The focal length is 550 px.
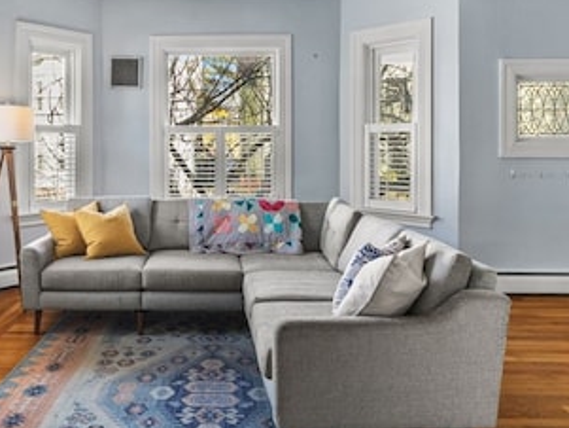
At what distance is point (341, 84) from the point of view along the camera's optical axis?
5.05 m

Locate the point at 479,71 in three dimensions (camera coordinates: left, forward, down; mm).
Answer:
(-1503, 4434, -1141)

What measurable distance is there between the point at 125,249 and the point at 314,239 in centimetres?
133

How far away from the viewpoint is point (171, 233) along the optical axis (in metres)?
3.91

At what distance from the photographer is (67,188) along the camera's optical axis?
15.4 feet

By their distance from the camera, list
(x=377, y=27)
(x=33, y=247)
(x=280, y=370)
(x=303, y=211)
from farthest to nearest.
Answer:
(x=377, y=27) > (x=303, y=211) > (x=33, y=247) > (x=280, y=370)

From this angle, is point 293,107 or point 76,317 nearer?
point 76,317

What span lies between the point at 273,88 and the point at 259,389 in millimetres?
3059

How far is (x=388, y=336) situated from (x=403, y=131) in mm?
3040

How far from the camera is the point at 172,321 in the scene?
12.0ft

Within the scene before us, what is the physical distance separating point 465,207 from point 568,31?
160 centimetres

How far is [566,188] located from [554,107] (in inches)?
25.3

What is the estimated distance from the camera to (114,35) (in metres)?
4.76

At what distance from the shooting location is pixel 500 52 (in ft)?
14.6

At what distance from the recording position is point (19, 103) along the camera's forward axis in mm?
4210

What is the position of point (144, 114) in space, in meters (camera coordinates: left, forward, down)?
(1.31, 4.87, -0.92)

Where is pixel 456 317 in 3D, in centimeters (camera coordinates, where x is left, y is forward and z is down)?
(-60, 213, 36)

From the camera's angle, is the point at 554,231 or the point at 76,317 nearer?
the point at 76,317

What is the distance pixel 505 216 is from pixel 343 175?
1344 millimetres

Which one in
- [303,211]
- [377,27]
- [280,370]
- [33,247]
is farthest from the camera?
[377,27]

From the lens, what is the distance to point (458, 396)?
2.17 metres

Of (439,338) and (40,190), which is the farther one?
(40,190)

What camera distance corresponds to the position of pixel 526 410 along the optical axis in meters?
2.74
